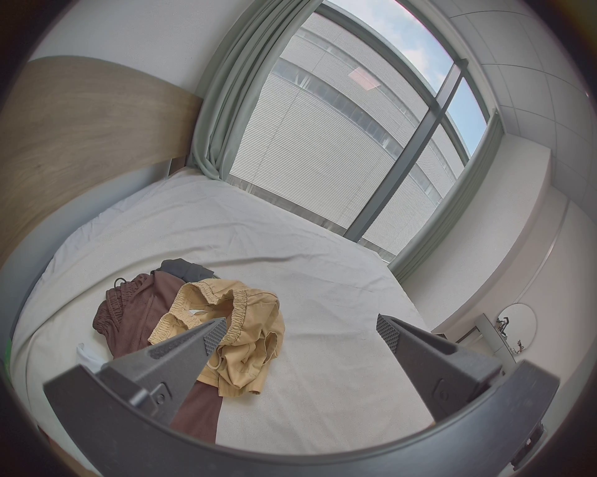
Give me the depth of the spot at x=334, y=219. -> 157.4 centimetres
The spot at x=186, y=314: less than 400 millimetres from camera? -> yes
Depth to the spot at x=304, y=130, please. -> 107.4 centimetres
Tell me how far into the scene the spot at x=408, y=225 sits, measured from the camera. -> 160.5 centimetres
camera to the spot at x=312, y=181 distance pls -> 131.8 centimetres
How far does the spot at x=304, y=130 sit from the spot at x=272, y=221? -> 74.5 centimetres
